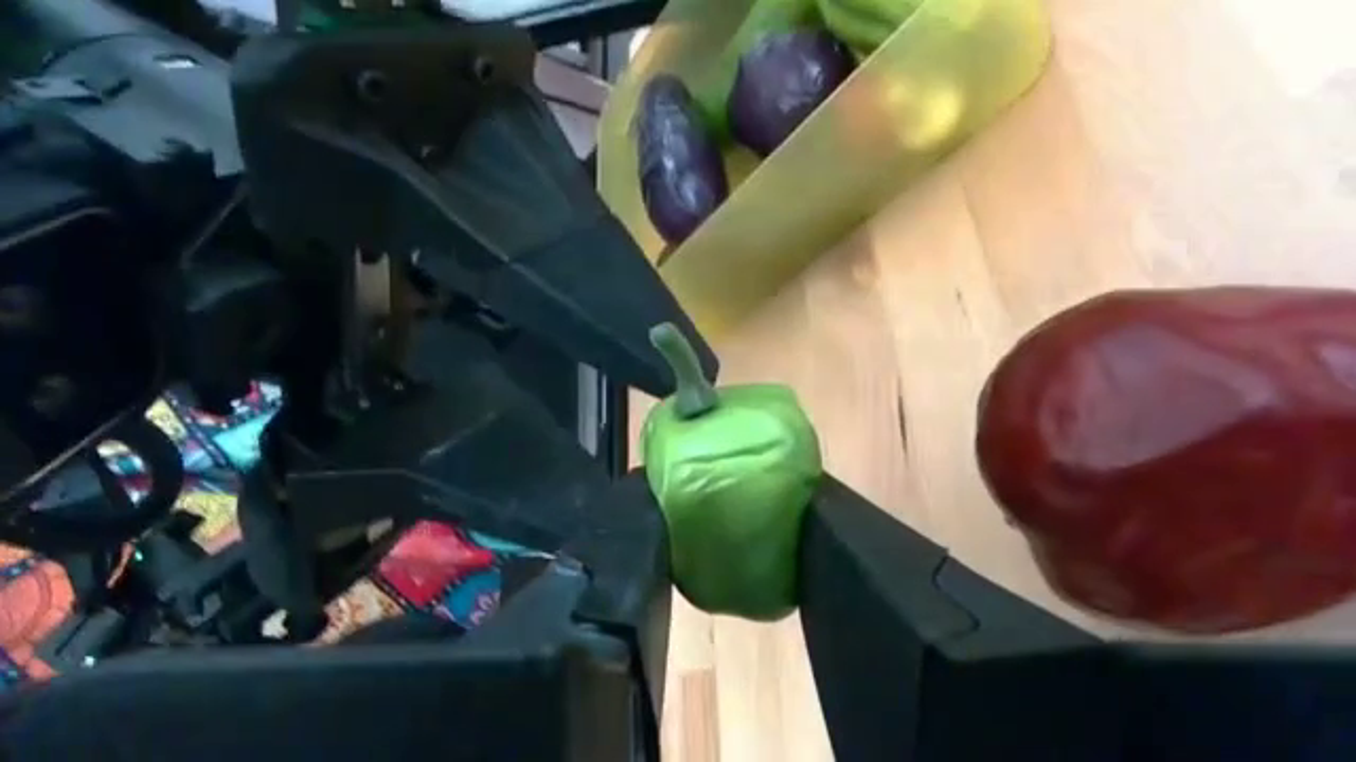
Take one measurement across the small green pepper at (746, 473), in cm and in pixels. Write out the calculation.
True size ≈ 2.3 cm
Opposite edges: (644, 465), (819, 480)
Size in the image = √((819 - 644)² + (480 - 465)²) = 176 px
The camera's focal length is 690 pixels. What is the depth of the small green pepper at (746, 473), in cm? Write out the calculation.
Distance = focal length × true size / size in the image = 690 × 2.3 / 176 = 9.0 cm
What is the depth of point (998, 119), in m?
0.265
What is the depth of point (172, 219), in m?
0.127
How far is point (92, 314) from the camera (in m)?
0.128
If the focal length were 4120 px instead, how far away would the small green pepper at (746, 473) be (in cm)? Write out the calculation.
Distance = focal length × true size / size in the image = 4120 × 2.3 / 176 = 53.8 cm
